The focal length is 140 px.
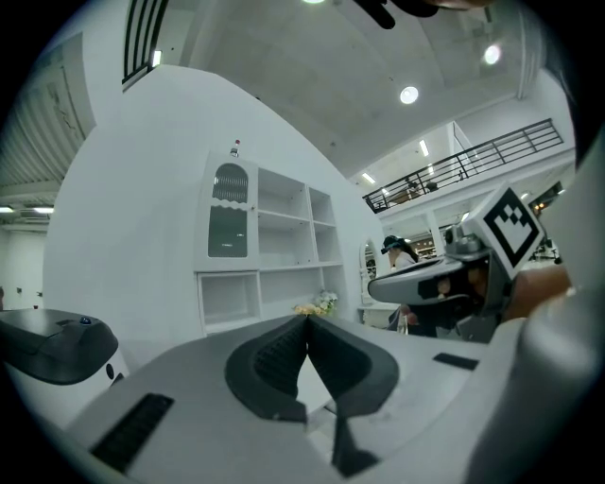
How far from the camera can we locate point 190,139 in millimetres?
766

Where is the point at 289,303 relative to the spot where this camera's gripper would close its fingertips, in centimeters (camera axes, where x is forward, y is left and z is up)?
(90.1, 11.6, -40.4)

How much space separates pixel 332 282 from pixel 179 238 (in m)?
1.15

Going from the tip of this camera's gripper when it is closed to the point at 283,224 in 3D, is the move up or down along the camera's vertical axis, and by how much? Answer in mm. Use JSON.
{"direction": "up", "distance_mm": 184}

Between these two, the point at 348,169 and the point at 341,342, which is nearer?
the point at 341,342

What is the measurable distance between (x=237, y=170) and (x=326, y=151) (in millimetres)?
5129

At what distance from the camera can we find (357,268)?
167.2 cm

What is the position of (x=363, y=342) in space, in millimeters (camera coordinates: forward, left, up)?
(60, -30, -51)

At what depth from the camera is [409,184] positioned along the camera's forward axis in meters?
3.65

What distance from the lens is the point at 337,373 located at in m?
0.07

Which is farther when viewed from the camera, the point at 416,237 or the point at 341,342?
the point at 416,237

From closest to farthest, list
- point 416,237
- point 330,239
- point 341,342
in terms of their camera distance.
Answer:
point 341,342
point 330,239
point 416,237

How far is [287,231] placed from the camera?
1.14 meters

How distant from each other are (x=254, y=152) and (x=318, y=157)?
98.7 centimetres

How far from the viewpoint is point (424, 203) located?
10.489 feet

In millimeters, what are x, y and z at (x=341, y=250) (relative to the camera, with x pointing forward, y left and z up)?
(1150, -309, -60)

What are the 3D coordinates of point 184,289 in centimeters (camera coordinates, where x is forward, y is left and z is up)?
(62.4, 65.4, -25.8)

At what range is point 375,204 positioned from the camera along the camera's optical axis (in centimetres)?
464.6

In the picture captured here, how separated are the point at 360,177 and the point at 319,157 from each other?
14.843 ft

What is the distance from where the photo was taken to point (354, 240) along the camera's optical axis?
1.77m

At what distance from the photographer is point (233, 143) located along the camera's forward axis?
996mm

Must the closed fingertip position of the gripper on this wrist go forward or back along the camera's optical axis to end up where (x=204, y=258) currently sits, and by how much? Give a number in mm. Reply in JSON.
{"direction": "forward", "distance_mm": 423}

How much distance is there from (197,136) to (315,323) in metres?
1.42

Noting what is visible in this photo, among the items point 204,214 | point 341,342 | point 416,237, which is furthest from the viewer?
point 416,237

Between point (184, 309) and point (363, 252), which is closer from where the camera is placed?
point (184, 309)

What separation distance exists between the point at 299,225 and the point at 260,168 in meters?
0.48

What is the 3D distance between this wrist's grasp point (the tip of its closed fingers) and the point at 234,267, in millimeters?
594
